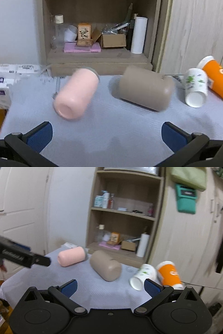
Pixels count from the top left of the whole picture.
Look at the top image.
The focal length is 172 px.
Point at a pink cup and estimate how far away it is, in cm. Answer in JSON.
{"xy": [77, 94], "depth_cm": 29.8}
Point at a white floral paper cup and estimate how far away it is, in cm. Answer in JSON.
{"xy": [196, 87], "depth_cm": 34.7}
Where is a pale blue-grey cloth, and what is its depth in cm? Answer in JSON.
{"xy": [126, 129], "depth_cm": 30.2}
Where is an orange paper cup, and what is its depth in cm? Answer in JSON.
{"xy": [220, 79], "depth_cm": 39.3}
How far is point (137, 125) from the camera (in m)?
0.313
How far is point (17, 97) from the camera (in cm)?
35.3
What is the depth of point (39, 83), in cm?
40.6
